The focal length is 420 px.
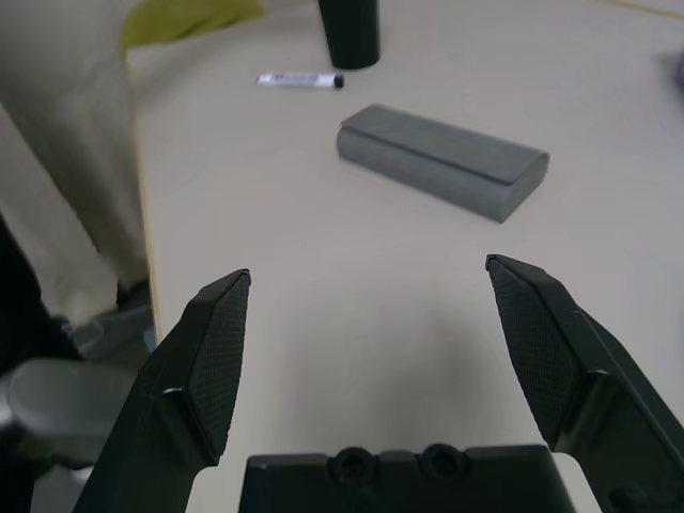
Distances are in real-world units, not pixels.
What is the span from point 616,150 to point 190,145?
367 millimetres

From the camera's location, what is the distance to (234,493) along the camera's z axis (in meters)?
0.19

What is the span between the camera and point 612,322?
0.724ft

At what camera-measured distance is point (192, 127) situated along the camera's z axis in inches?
17.14

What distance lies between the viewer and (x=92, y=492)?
64 millimetres

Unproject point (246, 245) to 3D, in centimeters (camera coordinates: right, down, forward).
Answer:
(-6.4, -0.8, 29.7)

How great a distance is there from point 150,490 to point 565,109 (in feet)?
1.35

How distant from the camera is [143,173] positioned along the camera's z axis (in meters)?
0.39

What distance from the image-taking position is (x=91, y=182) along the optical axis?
1.10 metres

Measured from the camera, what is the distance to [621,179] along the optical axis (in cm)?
29.4

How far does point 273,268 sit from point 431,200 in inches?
4.87

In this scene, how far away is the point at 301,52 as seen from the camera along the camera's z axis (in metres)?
0.54

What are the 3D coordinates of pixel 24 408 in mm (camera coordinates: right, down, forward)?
(-266, 130, 354)

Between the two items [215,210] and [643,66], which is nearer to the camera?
[215,210]

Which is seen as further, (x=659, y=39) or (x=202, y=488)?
(x=659, y=39)

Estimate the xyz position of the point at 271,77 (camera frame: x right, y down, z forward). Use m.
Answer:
(-0.076, -0.209, 0.489)

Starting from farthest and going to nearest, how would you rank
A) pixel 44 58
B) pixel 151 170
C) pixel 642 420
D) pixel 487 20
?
1. pixel 44 58
2. pixel 487 20
3. pixel 151 170
4. pixel 642 420

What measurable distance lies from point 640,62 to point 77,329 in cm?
139.3

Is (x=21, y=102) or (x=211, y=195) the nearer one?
(x=211, y=195)

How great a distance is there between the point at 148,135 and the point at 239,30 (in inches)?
11.98

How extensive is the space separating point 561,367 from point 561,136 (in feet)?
1.02

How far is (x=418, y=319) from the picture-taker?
238mm

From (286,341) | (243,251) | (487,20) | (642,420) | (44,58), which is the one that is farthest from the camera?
(44,58)
